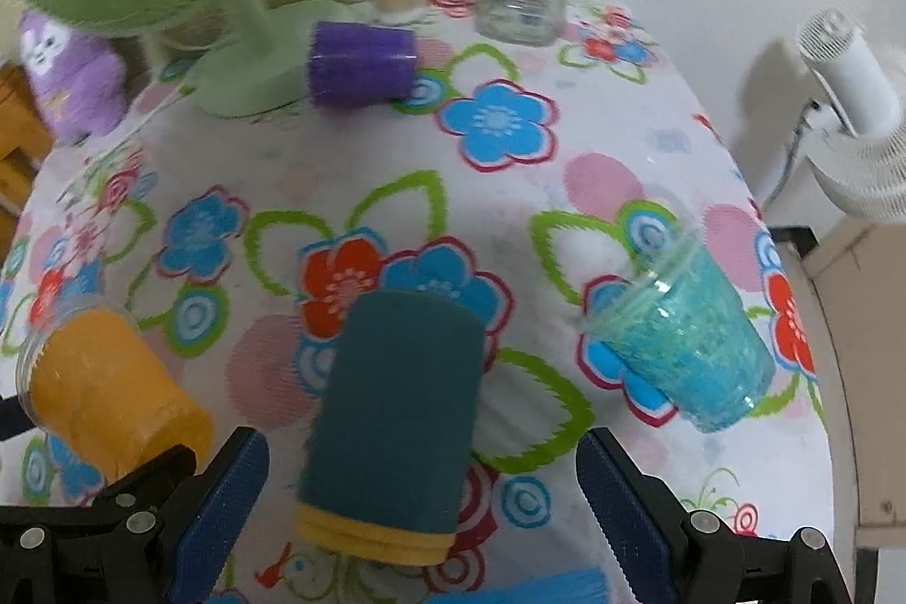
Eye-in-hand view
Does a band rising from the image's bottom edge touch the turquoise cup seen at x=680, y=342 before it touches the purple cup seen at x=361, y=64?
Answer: yes
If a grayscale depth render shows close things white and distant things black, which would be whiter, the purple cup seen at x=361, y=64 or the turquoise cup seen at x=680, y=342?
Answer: the turquoise cup
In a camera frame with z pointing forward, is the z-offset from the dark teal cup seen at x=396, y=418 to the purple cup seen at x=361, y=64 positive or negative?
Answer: positive
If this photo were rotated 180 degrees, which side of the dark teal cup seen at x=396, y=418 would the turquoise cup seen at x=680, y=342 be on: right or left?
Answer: left
